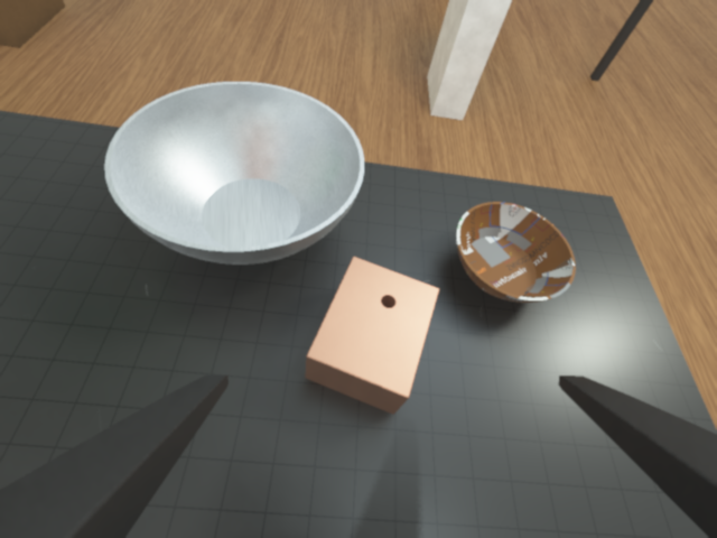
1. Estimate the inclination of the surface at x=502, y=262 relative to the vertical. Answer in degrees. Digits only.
90
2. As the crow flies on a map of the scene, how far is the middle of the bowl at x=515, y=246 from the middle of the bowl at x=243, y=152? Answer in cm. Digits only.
18.4
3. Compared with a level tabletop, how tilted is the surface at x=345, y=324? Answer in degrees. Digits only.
0
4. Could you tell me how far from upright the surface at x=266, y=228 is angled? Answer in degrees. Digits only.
90
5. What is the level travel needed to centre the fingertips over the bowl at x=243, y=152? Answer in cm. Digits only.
16.5
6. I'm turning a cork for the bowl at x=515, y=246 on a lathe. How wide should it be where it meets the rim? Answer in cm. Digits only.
7.8
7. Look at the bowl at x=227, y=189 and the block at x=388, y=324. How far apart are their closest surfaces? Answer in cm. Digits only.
2.0
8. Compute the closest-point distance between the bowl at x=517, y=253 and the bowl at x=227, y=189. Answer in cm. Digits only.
7.4
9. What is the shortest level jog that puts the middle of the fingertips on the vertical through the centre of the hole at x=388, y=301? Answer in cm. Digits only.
6.6
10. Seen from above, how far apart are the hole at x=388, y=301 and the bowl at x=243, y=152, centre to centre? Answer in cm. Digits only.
12.2
